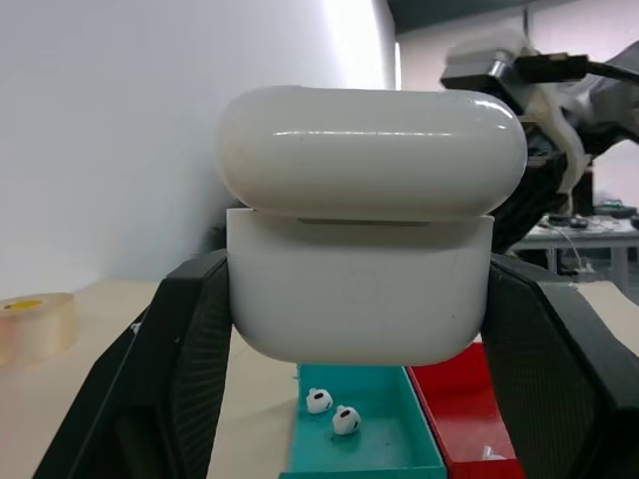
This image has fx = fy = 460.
| the point at [398, 411] observed depth | 343 millimeters. |
| distant one of the point at [625, 58], the point at [337, 103] | The point at [625, 58]. |
| lens-to-point at [497, 281] distance | 88 millimeters. |
| the point at [396, 412] depth (from camera) | 343 millimeters. |
